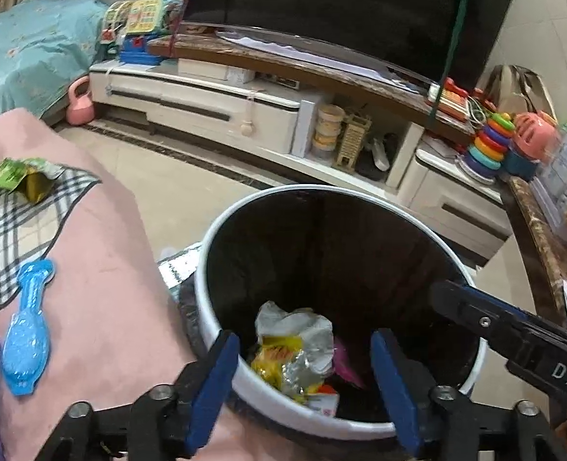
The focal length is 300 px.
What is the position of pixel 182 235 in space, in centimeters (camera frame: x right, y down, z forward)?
(-30.6, 1.1, 87.7)

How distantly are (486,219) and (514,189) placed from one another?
0.324m

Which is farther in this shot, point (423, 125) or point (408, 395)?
point (423, 125)

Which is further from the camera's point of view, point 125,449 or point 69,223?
point 69,223

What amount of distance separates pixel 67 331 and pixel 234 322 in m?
0.149

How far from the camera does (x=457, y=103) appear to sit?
77.4 cm

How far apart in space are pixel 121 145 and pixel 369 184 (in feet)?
3.517

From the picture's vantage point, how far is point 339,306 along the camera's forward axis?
0.309m

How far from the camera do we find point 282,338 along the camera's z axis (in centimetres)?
26.2

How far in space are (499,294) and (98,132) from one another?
1.725 meters

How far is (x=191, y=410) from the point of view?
67 millimetres

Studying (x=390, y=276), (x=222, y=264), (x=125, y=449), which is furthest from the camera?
(x=390, y=276)

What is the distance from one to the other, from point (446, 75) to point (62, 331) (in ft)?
3.304

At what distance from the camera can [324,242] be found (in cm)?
28.6

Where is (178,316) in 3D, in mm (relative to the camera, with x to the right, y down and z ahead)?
(-67, 53, 176)

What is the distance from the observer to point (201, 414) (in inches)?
2.78

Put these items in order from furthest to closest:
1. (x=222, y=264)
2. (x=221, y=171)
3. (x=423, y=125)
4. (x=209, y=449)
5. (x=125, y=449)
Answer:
(x=221, y=171) → (x=423, y=125) → (x=222, y=264) → (x=209, y=449) → (x=125, y=449)

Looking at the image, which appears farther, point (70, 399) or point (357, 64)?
point (357, 64)

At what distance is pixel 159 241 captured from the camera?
847 millimetres

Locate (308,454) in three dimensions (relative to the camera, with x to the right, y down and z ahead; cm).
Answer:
(1.2, 12.2, 13.0)

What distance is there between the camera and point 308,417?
0.109 meters

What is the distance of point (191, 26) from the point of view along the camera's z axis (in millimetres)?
1086

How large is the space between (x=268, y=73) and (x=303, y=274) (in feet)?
2.743
